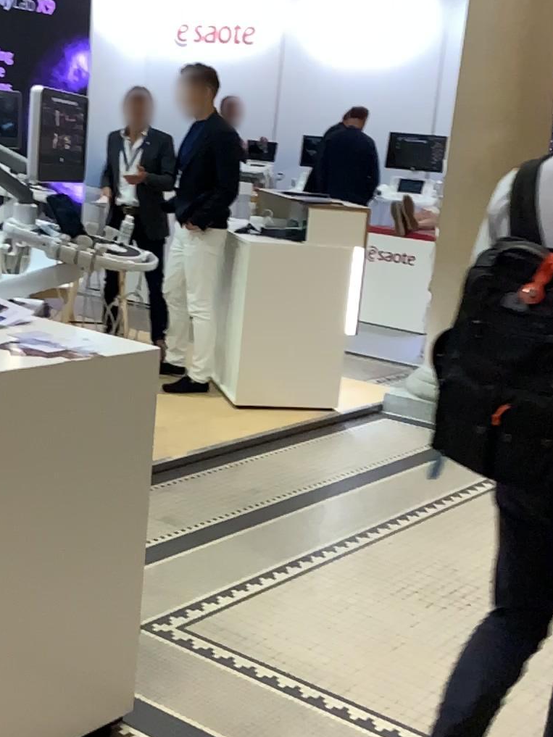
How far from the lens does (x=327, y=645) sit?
3560 millimetres

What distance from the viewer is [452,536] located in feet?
14.9

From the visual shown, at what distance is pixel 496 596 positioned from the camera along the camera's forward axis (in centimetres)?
253

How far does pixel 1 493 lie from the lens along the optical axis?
2492 mm

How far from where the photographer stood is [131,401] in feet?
9.14

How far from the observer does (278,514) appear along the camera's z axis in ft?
15.2

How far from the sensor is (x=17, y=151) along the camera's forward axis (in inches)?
180

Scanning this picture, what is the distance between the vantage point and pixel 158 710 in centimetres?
306
